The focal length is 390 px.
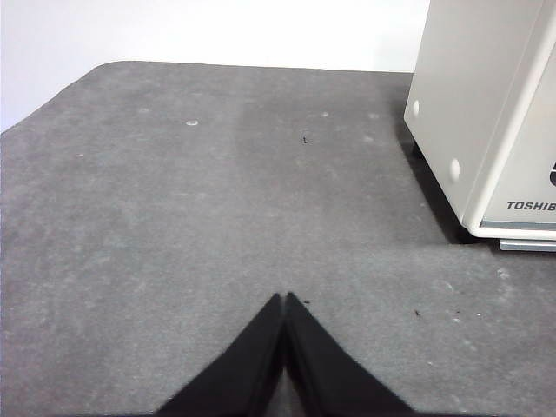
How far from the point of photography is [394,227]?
1.106 feet

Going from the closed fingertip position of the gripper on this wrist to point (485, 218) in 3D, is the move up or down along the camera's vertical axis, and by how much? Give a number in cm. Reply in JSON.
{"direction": "up", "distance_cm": 2.3}

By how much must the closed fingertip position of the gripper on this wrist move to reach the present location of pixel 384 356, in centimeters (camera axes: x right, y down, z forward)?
(5.9, 5.9, 11.3)

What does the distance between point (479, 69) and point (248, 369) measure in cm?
27.6

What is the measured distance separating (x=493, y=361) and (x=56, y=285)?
0.933ft

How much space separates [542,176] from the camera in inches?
10.38

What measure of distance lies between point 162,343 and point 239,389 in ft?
0.600

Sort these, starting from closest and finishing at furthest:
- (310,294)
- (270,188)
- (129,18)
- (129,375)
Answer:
(129,375) < (310,294) < (270,188) < (129,18)

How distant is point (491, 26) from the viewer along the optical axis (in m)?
0.262

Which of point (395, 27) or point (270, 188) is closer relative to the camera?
point (270, 188)

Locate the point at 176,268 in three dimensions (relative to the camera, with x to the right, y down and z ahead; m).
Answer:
(-0.078, 0.044, 0.287)

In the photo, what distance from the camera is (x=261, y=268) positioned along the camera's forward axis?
292 mm

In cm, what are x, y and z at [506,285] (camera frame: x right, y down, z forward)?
(16.1, 5.5, 28.7)

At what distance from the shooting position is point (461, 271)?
297 millimetres

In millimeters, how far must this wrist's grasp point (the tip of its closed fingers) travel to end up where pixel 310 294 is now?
153

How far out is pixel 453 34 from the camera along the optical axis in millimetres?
322

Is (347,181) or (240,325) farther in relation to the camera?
(347,181)

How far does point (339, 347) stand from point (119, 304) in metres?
0.215

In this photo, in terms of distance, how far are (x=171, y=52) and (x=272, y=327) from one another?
675 mm

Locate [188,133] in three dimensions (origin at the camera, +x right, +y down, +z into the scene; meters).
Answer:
(-0.113, -0.089, 0.466)

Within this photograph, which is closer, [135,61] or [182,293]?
[182,293]

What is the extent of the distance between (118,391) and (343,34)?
2.023 feet

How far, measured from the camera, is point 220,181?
385mm

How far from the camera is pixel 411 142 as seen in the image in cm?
47.1

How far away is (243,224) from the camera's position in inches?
13.08

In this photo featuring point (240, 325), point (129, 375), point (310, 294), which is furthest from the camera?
point (310, 294)

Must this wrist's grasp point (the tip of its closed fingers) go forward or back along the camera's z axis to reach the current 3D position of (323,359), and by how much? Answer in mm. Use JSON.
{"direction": "back", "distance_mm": 43}
